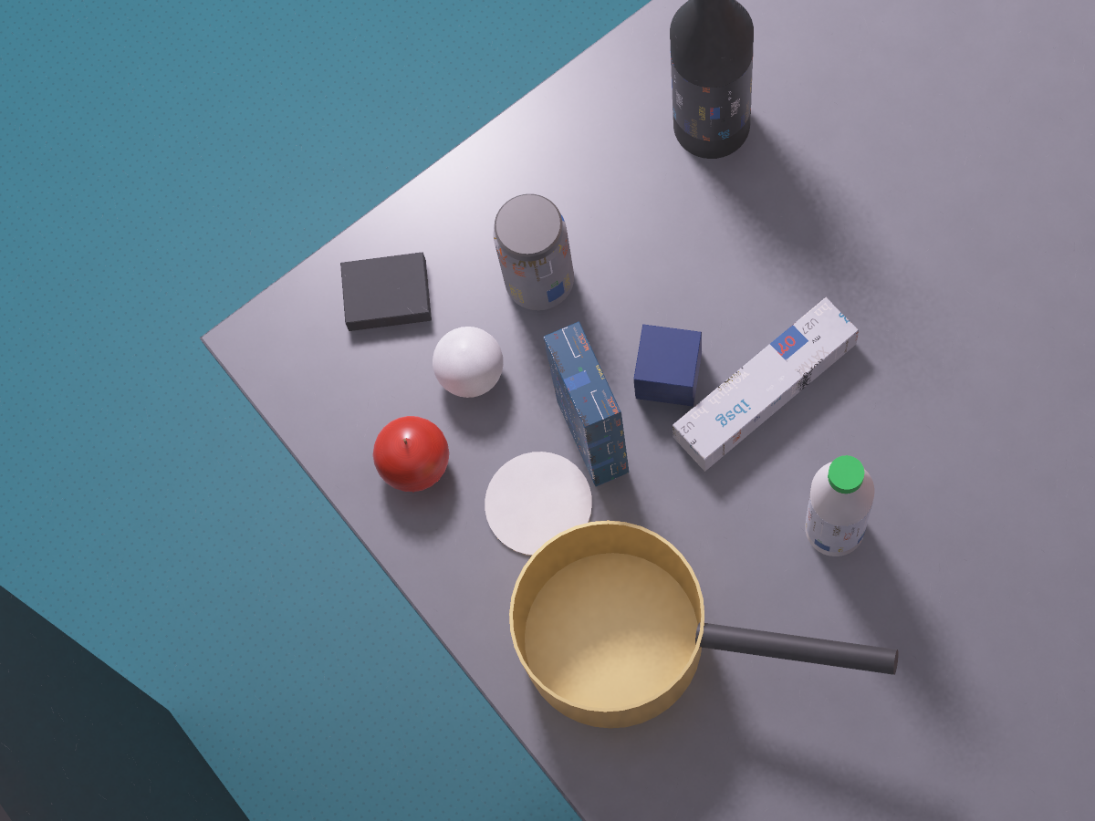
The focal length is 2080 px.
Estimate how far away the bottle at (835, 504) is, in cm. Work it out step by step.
Actual size ≈ 5.2 cm
Edge pixels: (809, 498), (869, 513)
Apparent size = sqrt((869 - 809)^2 + (513 - 498)^2) = 62 px
Depth = focal length * actual size / apparent size = 2080 * 5.2 / 62 = 174.5 cm
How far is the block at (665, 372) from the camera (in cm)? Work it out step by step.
Actual size ≈ 6.9 cm
Edge pixels: (662, 401), (672, 329)
Apparent size = sqrt((672 - 662)^2 + (401 - 329)^2) = 73 px
Depth = focal length * actual size / apparent size = 2080 * 6.9 / 73 = 196.6 cm
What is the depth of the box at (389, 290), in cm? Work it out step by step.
Actual size ≈ 8.1 cm
Edge pixels: (343, 297), (427, 286)
Apparent size = sqrt((427 - 343)^2 + (297 - 286)^2) = 85 px
Depth = focal length * actual size / apparent size = 2080 * 8.1 / 85 = 198.2 cm
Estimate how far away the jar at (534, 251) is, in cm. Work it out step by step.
Actual size ≈ 6.5 cm
Edge pixels: (499, 260), (568, 243)
Apparent size = sqrt((568 - 499)^2 + (260 - 243)^2) = 71 px
Depth = focal length * actual size / apparent size = 2080 * 6.5 / 71 = 190.4 cm
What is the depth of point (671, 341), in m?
1.924
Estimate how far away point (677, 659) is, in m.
1.880
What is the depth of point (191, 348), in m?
3.037
